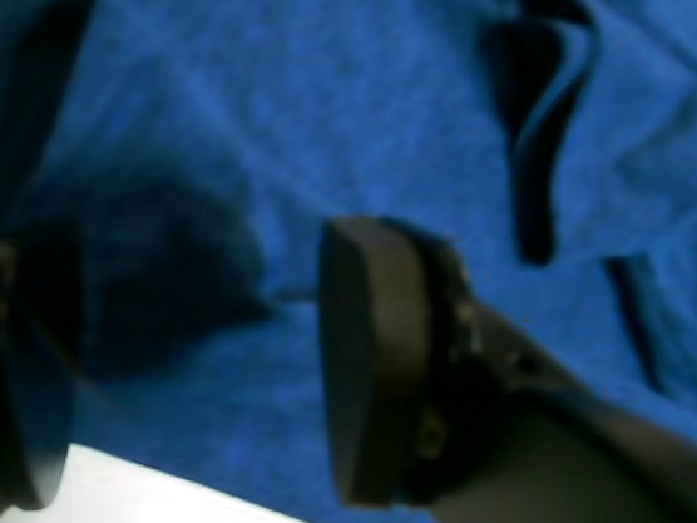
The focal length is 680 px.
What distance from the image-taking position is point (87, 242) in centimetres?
11.8

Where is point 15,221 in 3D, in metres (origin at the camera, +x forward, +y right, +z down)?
(0.110, -0.058, -0.007)

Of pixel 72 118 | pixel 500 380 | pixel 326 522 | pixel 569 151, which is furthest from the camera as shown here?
pixel 569 151

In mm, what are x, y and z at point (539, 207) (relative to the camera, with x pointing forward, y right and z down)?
(219, 55, -15)

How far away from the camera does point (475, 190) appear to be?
202 millimetres

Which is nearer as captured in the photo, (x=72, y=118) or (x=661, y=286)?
(x=72, y=118)

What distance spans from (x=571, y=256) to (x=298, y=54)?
0.341 feet

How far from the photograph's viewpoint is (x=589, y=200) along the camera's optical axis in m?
0.22

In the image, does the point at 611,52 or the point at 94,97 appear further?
the point at 611,52

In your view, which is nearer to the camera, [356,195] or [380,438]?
[380,438]

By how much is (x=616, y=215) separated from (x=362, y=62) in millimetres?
94

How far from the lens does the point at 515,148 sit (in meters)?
0.21

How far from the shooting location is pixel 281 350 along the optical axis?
0.15 m

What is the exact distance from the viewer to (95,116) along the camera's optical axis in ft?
0.40

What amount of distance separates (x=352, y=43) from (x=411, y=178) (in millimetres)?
37

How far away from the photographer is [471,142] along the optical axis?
0.663ft

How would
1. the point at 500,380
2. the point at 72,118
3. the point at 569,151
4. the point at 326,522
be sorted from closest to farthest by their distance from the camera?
the point at 500,380 < the point at 72,118 < the point at 326,522 < the point at 569,151

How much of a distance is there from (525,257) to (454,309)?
0.13 meters

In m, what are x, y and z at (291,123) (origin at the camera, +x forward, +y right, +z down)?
(0.159, -0.014, -0.031)

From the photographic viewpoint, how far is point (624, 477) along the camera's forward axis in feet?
0.22

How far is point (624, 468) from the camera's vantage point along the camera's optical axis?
0.225 feet

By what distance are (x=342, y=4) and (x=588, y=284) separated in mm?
121

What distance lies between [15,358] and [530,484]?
0.205 ft
